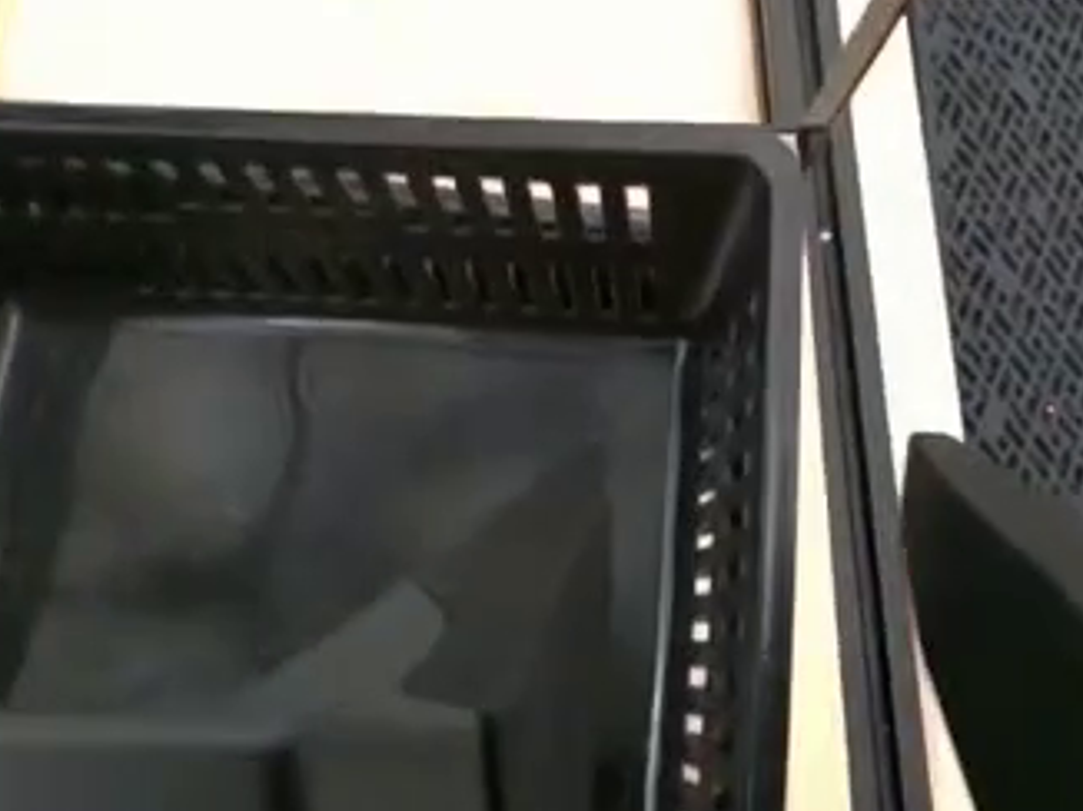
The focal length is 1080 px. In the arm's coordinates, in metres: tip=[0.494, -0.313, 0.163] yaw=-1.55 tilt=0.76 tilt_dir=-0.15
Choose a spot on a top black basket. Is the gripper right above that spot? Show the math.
Top black basket: pixel (244, 417)
Where the gripper would land: (582, 632)
Gap right in the picture ≈ -0.072 m
Gap up in the picture ≈ 0.034 m
Picture right, in the arm's axes = (cos(yaw), sin(yaw)) = (cos(-1.55), sin(-1.55)) = (0.021, -1.000)
Picture up, in the arm's axes = (-sin(yaw), cos(yaw)) = (1.000, 0.021)
Move = gap right * picture right + gap up * picture up = -0.072 * (0.021, -1.000) + 0.034 * (1.000, 0.021) = (0.032, 0.073) m
Goal = tip + move = (0.494, -0.313) + (0.032, 0.073) = (0.526, -0.240) m
Length of the move = sqrt(0.032^2 + 0.073^2) = 0.080 m
Lined up (within 0.02 m)? 0.080 >= 0.02, so no
